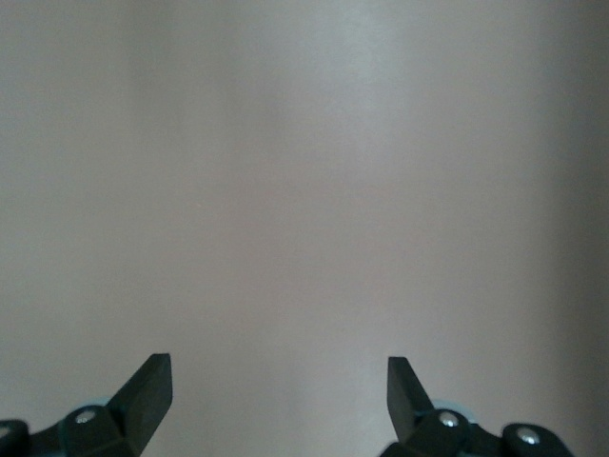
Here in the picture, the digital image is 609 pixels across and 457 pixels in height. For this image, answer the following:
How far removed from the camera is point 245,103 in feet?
1.392

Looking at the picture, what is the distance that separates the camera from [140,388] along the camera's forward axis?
0.123 m

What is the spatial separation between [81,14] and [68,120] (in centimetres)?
12.2

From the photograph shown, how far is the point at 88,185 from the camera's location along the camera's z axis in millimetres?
430

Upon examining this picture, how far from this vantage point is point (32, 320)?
0.437 metres

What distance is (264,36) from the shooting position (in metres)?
0.421

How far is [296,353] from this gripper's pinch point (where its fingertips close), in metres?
0.288

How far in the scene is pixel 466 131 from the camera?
425 mm

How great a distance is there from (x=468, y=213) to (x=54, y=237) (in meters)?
0.489

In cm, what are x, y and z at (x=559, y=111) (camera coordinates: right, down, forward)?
(29.4, -13.7, 42.3)

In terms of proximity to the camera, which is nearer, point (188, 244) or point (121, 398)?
point (121, 398)

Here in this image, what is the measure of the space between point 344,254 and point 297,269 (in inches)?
2.31

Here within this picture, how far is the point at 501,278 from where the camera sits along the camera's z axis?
0.434m

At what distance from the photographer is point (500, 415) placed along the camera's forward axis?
439 millimetres

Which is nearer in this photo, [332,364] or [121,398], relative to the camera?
[121,398]

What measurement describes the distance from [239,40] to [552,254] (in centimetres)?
44.4

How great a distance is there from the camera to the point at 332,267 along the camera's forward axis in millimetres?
434

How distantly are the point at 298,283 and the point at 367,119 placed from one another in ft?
0.678

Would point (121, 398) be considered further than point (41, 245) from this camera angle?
No

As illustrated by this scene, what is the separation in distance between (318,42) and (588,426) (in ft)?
1.823

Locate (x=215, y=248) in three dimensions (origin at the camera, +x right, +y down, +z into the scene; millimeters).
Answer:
(-107, 22, 433)

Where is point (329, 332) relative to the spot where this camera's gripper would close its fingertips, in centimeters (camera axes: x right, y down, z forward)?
(3.8, 6.2, 27.3)

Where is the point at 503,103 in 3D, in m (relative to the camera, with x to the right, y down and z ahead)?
(0.228, -0.147, 0.423)

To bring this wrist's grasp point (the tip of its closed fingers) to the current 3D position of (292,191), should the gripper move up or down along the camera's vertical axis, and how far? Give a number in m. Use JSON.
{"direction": "up", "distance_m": 0.104}

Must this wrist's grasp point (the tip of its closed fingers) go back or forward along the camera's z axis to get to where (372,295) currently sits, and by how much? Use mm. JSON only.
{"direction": "forward", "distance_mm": 271}
